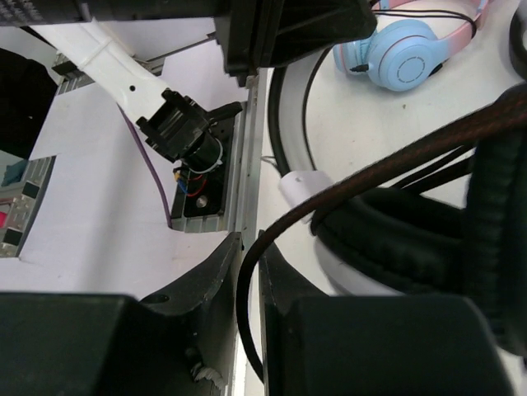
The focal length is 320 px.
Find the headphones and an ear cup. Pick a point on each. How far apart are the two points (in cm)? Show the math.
Headphones: pixel (398, 57), depth ≈ 38.0 cm
Ear cup: pixel (399, 237), depth ≈ 12.9 cm
Offset in the image plane ≈ 21.4 cm
Depth offset = 38.0 − 12.9 = 25.1 cm
Total distance = √(offset in the image plane² + depth offset²) = √(21.4² + 25.1²) = 33.0 cm
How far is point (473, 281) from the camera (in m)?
0.109
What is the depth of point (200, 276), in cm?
9.0
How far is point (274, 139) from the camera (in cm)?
21.2
